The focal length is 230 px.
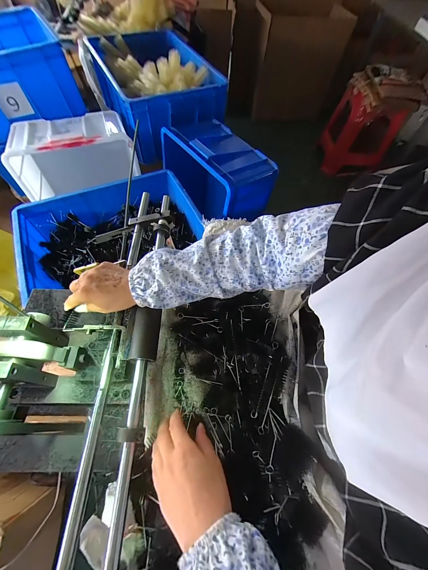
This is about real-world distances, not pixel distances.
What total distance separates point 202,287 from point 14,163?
859 millimetres

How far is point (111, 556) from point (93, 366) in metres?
0.236

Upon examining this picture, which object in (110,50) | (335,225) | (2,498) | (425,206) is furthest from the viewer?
(110,50)

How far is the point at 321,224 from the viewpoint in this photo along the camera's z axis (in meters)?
0.256

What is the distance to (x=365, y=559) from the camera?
20.8 centimetres

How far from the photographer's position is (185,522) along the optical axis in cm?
21.5

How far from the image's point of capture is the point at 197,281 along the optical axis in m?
0.331

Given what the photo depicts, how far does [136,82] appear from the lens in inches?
33.90

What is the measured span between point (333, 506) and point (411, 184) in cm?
35.0

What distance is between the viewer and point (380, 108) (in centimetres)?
141.4

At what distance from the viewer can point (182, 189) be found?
2.636ft

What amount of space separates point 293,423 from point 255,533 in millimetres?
132

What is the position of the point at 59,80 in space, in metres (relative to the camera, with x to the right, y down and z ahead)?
(-0.550, -0.730, 0.832)

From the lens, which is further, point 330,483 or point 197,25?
point 197,25

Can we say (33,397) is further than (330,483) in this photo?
Yes

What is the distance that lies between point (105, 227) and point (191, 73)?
0.669m

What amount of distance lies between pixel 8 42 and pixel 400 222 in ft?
4.984

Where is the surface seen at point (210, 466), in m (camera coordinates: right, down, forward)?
(-0.003, 0.191, 0.244)

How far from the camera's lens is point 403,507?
144 millimetres

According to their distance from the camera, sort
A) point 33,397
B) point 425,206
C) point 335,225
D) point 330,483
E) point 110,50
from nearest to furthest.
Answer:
point 425,206 < point 335,225 < point 330,483 < point 33,397 < point 110,50

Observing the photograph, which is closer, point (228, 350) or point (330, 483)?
point (330, 483)

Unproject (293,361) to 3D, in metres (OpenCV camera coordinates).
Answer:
(0.127, 0.121, 0.370)

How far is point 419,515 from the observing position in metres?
0.133
